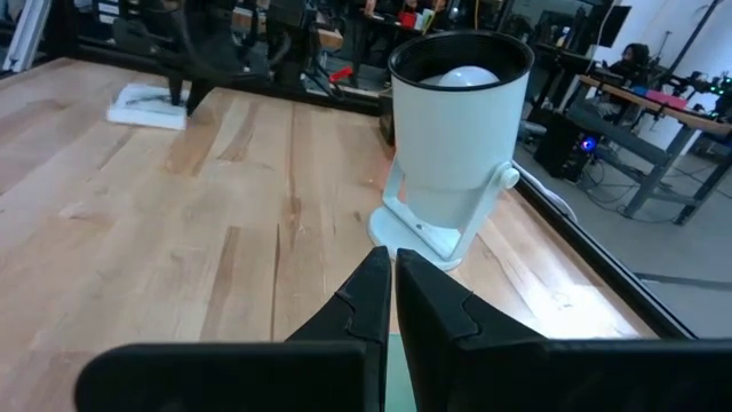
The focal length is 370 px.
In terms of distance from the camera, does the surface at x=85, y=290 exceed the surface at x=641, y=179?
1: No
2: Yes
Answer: 1: No
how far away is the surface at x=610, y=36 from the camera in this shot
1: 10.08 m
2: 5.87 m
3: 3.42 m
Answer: 3: 3.42 m
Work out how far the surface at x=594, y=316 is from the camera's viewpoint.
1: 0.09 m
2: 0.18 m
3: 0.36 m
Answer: 3: 0.36 m
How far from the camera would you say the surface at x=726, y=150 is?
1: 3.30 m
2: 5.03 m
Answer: 1: 3.30 m
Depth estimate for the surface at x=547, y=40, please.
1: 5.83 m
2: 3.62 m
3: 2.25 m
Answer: 2: 3.62 m
